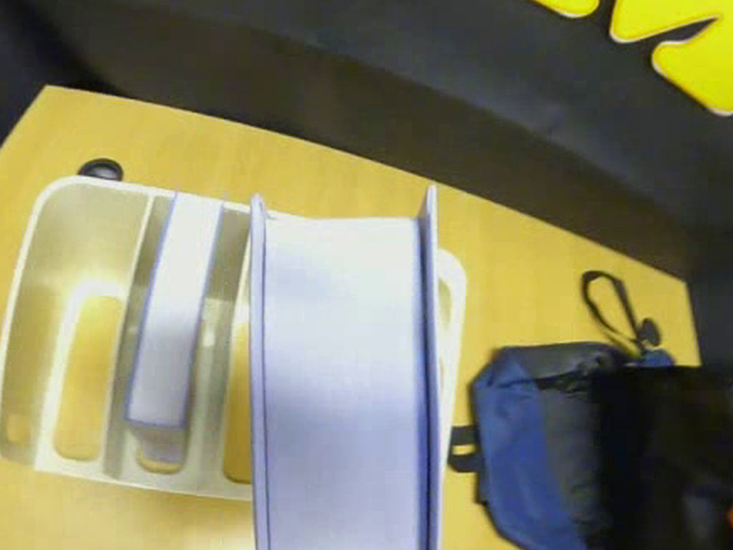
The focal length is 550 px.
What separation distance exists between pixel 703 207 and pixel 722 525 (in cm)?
48.9

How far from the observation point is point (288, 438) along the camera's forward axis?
10.3cm

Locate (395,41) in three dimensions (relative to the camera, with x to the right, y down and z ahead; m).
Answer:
(0.031, -0.281, 0.511)

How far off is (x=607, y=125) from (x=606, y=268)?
31.3 centimetres

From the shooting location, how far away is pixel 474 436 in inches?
22.11

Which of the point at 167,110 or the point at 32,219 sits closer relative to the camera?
the point at 32,219

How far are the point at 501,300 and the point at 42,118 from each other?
2.167 feet

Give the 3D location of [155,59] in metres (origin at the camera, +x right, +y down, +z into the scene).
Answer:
(-0.243, -0.296, 0.547)

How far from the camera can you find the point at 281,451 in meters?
0.10

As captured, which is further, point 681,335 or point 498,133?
point 681,335

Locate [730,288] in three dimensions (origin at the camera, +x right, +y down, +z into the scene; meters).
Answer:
(0.588, 0.003, 0.716)

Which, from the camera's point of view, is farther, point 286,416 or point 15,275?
point 15,275

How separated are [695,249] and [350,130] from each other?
0.57 meters

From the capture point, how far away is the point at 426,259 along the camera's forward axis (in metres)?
0.11

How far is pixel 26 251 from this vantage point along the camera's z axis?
349mm

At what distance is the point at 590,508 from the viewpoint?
53.1cm

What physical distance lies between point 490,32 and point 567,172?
10.00 inches

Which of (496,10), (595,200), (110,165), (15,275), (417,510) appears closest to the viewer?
(417,510)

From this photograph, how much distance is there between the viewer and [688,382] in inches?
18.53

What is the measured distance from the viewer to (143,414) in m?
0.24

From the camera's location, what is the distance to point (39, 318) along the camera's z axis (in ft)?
1.34

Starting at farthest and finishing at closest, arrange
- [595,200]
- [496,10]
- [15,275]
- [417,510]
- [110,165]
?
[595,200]
[110,165]
[496,10]
[15,275]
[417,510]

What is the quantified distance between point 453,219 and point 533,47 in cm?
29.8
